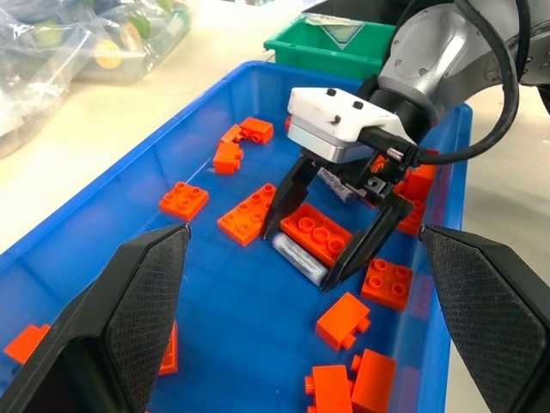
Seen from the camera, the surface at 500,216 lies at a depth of 0.28 m.
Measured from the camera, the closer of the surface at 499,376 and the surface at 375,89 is the surface at 499,376.
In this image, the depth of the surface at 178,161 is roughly 0.28 m.
